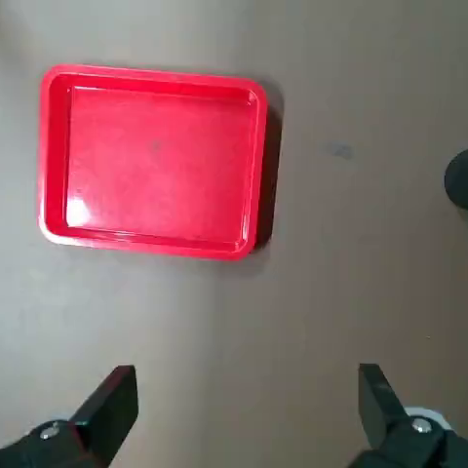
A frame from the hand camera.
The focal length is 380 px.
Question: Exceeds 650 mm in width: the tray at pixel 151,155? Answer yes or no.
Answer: no

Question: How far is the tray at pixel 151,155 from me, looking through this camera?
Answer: 0.579 m

